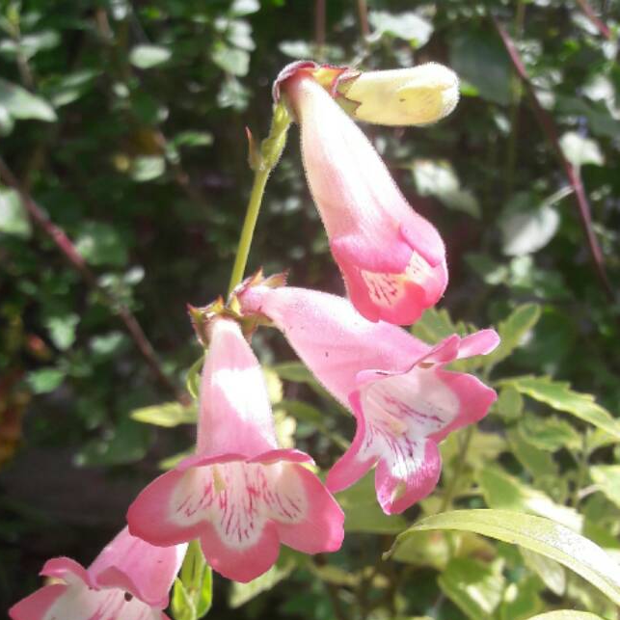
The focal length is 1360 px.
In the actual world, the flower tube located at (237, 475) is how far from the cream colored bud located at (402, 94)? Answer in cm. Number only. 6.0
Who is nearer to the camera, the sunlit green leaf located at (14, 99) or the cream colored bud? cream colored bud
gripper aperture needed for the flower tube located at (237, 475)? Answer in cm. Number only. 2.5
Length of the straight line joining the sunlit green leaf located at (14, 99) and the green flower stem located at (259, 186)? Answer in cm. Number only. 13.4
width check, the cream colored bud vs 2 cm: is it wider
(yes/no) no
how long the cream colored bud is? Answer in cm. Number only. 1.7
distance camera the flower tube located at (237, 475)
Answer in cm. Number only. 20.1
